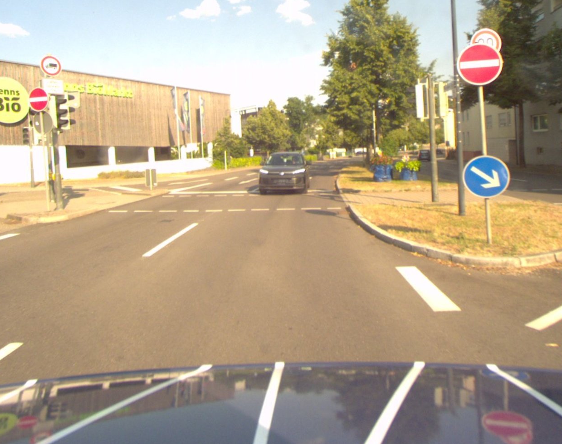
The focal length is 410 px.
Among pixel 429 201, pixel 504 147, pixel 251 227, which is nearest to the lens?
pixel 251 227

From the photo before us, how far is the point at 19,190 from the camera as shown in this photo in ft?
71.5

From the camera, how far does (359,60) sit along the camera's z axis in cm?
2186

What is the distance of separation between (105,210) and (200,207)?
294cm

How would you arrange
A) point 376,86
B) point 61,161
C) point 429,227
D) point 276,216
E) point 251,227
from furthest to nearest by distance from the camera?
1. point 61,161
2. point 376,86
3. point 276,216
4. point 251,227
5. point 429,227

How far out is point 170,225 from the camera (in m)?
10.1

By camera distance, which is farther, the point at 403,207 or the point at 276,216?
the point at 403,207

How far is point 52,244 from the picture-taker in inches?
330

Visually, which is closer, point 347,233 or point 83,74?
point 347,233

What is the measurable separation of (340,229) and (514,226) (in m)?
3.35

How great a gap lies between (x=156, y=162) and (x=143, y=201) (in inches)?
989

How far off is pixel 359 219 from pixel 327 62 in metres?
17.7

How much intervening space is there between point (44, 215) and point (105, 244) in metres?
5.36

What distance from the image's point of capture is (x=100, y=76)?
3224 cm

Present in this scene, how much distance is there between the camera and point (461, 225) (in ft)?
27.2

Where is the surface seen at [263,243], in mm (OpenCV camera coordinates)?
(-318, 368, 7730)

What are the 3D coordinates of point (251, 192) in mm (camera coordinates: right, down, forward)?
(-1251, -1286, 17635)

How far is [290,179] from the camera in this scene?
51.6ft

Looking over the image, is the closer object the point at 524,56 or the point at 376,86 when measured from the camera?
the point at 376,86

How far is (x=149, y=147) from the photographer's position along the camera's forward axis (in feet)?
126

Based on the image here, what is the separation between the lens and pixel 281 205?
13.3 metres

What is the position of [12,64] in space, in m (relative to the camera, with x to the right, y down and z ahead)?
(-18.04, -10.49, 26.32)

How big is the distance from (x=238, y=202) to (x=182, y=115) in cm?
3010
